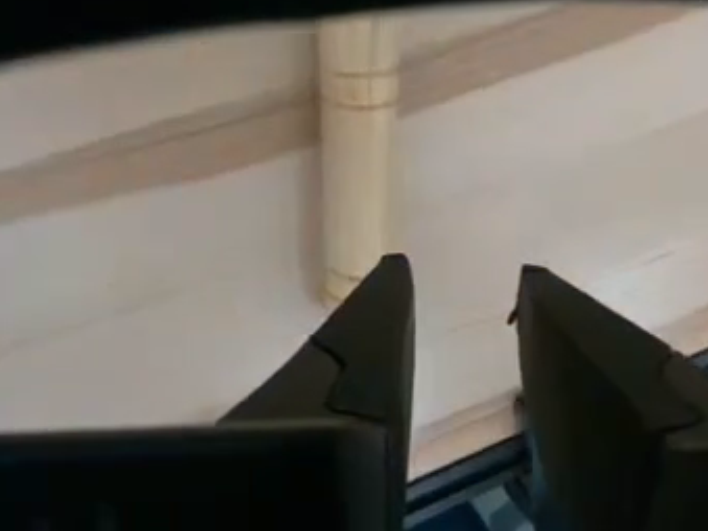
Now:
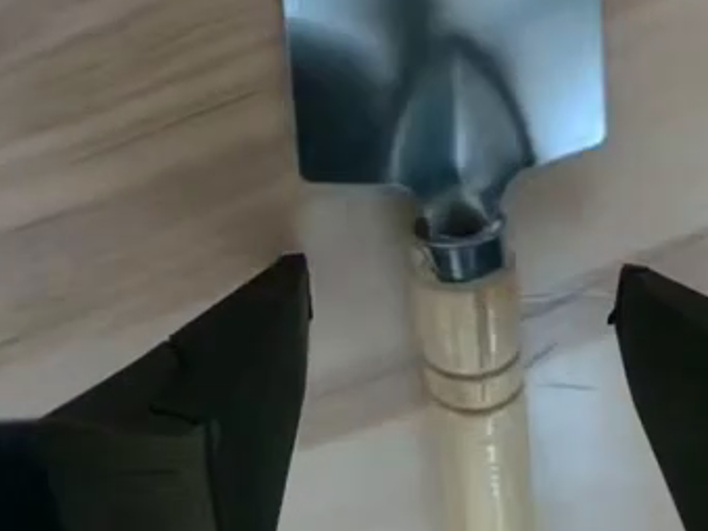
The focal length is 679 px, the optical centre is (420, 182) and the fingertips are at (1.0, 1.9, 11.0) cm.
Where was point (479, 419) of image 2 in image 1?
[365, 114]
